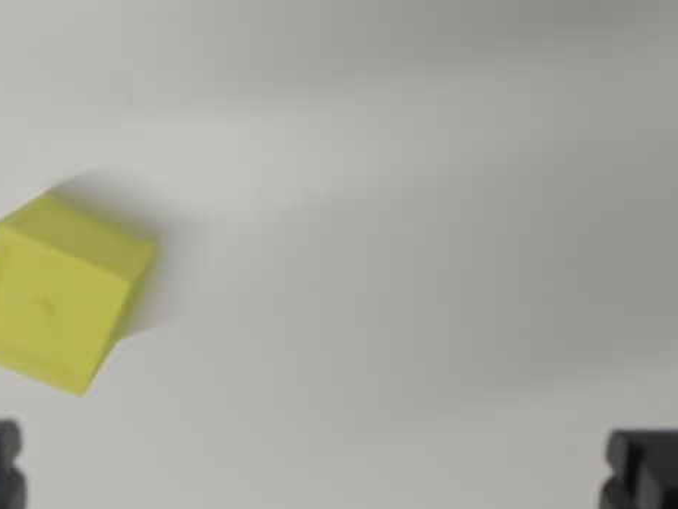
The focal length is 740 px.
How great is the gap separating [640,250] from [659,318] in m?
0.035

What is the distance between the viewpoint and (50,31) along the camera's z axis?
0.301m

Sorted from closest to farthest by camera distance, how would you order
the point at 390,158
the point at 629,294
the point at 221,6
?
the point at 221,6, the point at 390,158, the point at 629,294

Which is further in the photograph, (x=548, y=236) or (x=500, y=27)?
(x=548, y=236)

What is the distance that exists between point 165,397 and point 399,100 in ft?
0.574

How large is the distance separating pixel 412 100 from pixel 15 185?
17.5 centimetres

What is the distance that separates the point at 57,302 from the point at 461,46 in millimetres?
191

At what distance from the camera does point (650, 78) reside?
0.315 metres

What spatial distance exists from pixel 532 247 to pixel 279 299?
0.381 feet

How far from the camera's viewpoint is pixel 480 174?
0.324m

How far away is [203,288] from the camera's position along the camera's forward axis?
1.100 ft

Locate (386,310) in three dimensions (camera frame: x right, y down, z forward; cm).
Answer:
(2.2, 2.6, 34.1)

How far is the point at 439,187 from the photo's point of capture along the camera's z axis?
0.325 metres

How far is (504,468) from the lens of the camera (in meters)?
0.366

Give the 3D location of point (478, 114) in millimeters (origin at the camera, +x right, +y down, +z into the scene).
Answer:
(59, -59, 317)

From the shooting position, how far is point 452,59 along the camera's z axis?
31.0 centimetres

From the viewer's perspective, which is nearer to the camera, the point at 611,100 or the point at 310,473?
the point at 611,100

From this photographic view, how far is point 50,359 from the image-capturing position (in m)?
0.286

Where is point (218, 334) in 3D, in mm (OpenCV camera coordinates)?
(-56, 37, 342)

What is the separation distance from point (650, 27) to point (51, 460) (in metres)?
0.333

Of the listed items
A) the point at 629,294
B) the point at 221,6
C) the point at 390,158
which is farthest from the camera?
the point at 629,294

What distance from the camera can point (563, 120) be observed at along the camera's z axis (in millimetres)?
319

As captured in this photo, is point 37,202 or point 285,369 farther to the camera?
point 285,369
